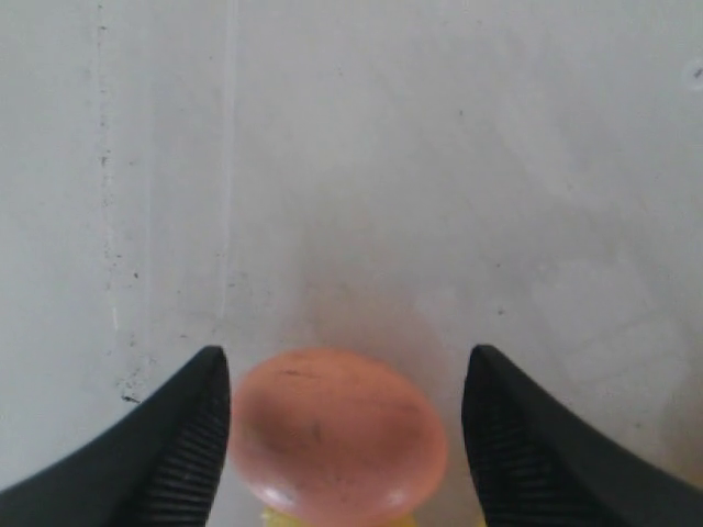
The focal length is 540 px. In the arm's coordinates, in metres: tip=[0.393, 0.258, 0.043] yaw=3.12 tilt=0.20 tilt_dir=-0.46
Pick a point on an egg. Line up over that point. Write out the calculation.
Egg: pixel (335, 434)
Where the gripper would land: (355, 359)
Offset right in the image ≈ -0.003 m
Offset up in the image ≈ -0.012 m
Image right, in the arm's axes = (cos(yaw), sin(yaw)) = (cos(3.12), sin(3.12)) = (-1.000, 0.022)
Image up, in the arm's axes = (-sin(yaw), cos(yaw)) = (-0.022, -1.000)
Move = offset right * image right + offset up * image up = -0.003 * (-1.000, 0.022) + (-0.012) * (-0.022, -1.000) = (0.003, 0.012) m
New position = tip + move = (0.393, 0.258) + (0.003, 0.012) = (0.396, 0.270) m
Length of the move = sqrt(0.003^2 + 0.012^2) = 0.012 m
Lined up before the move (within 0.02 m)? 0.012 < 0.02, so yes
